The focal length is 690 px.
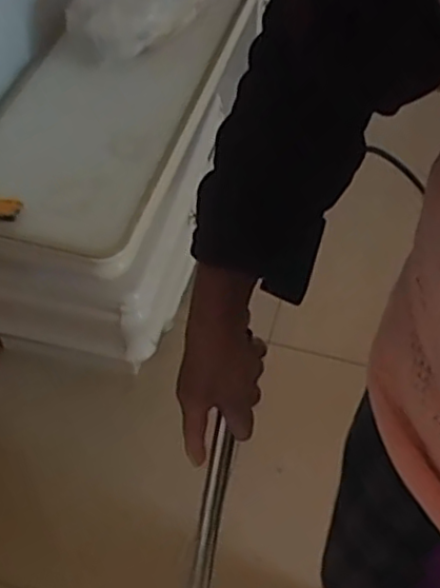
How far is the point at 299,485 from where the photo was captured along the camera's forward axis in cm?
123.7

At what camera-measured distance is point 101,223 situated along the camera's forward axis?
41.88 inches

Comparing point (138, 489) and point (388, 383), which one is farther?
point (138, 489)

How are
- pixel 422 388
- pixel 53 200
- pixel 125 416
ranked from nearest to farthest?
1. pixel 422 388
2. pixel 53 200
3. pixel 125 416

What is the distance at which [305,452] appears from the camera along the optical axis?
1260 millimetres

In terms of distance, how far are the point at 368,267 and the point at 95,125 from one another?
22.10 inches

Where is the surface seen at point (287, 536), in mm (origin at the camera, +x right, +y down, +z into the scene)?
(115, 417, 1190)

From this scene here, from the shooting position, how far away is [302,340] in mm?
1303

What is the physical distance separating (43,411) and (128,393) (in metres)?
0.17

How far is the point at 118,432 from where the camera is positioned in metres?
1.32

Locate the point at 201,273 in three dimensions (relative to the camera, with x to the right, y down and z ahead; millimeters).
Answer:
(-14, -14, 500)

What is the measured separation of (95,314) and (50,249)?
0.18 metres

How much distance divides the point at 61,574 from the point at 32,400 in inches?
13.41

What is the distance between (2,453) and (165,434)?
31.4 cm

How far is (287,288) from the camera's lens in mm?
535

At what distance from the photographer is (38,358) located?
1397 mm

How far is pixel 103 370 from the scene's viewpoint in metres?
1.39

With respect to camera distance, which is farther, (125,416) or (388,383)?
(125,416)

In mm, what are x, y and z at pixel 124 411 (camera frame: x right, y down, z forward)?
(-187, 230, 1341)

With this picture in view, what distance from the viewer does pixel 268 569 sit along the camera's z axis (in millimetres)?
1152

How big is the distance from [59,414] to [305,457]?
48.0 centimetres

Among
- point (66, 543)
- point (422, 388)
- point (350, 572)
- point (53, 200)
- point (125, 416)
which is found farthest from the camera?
point (125, 416)
